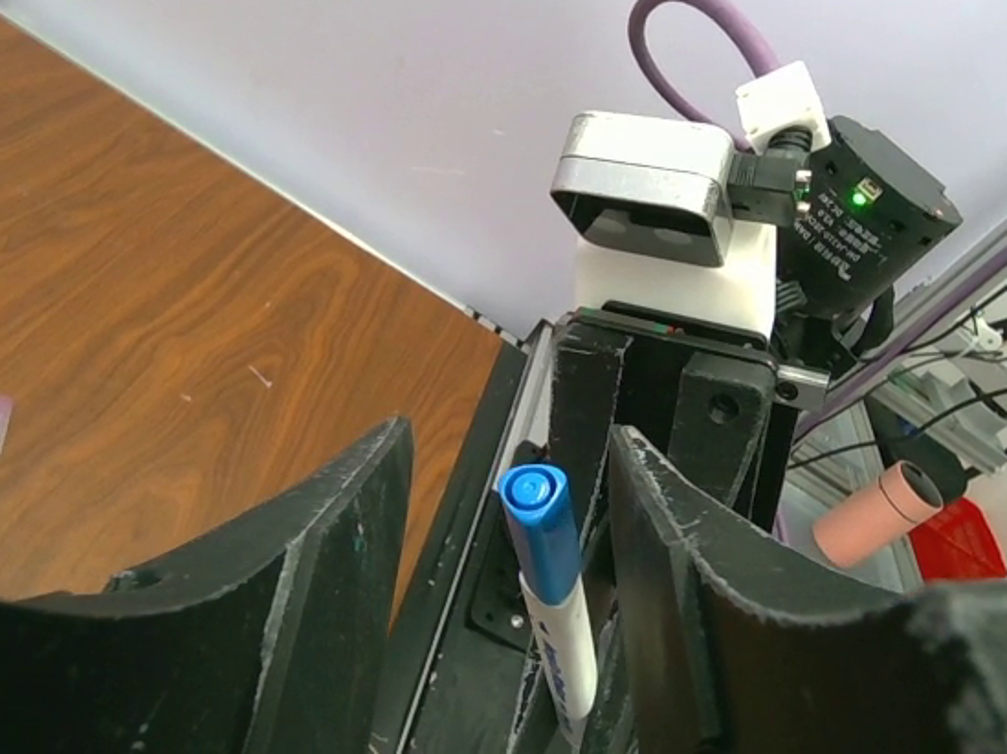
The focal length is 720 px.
gripper aperture needed for the blue cap in m?
0.011m
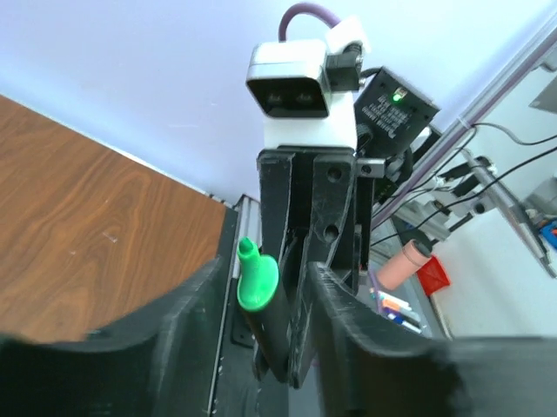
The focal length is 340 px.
gripper aperture needed for the green cap in m?
0.016m
